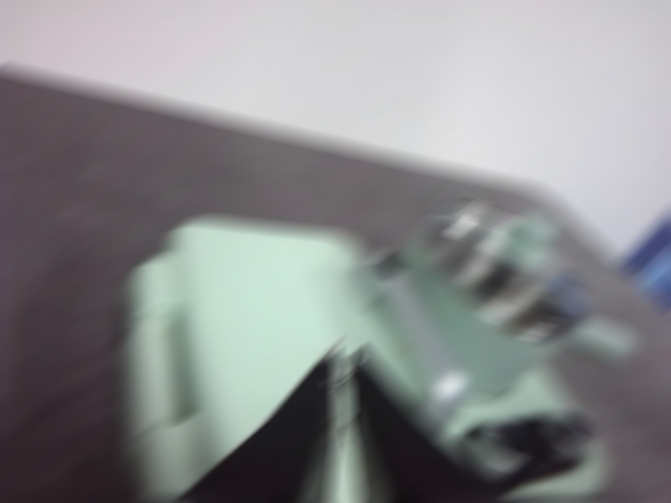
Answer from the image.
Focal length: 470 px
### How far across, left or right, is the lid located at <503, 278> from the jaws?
131 mm to the right

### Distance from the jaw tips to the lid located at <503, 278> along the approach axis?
255 mm

